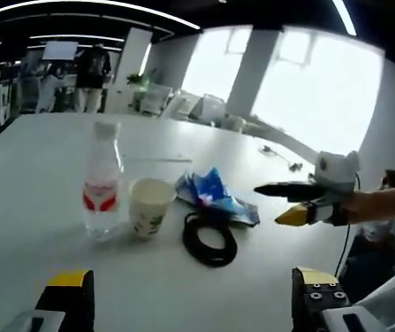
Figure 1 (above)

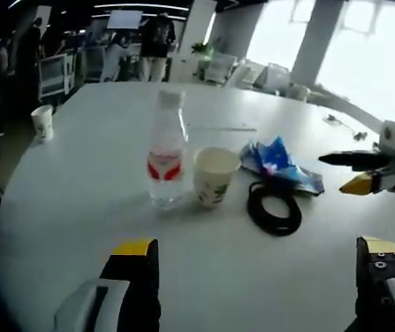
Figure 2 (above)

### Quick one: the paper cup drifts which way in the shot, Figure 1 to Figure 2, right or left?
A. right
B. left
A. right

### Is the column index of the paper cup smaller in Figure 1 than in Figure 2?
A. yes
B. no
A. yes

